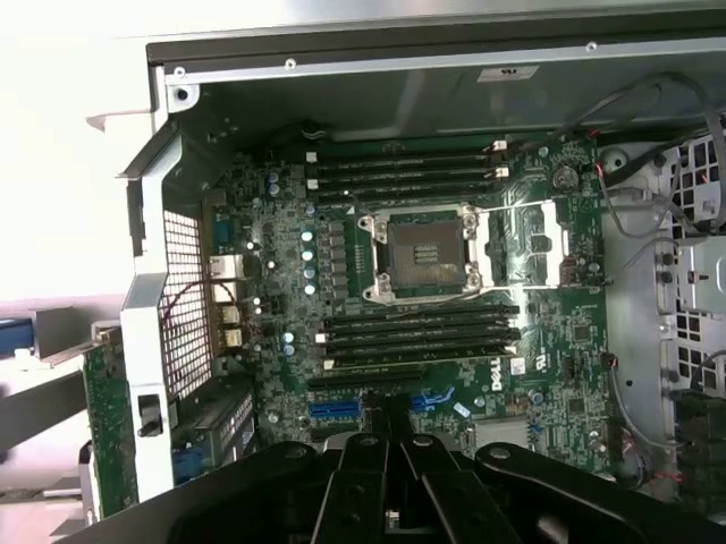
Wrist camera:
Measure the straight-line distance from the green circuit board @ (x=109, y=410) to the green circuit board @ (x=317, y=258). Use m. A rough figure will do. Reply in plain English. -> That's roughly 0.18 m.
